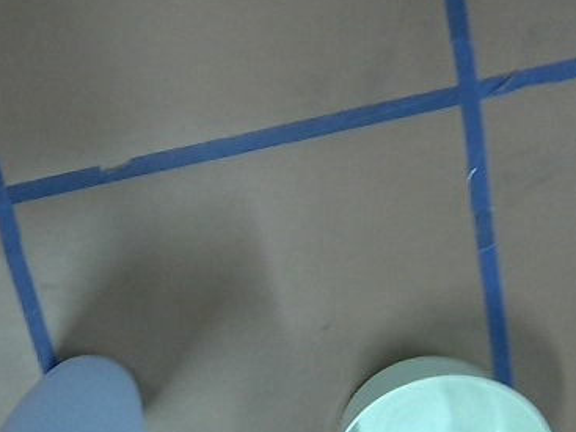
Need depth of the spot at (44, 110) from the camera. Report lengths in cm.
36.2 cm
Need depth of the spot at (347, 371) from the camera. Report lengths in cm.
40.9 cm
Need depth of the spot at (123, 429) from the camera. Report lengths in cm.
33.6 cm
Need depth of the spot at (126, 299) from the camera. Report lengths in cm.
39.2 cm
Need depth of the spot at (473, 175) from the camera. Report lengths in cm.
38.1 cm
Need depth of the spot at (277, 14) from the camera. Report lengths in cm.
35.4 cm
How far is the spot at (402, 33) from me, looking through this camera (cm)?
35.9 cm
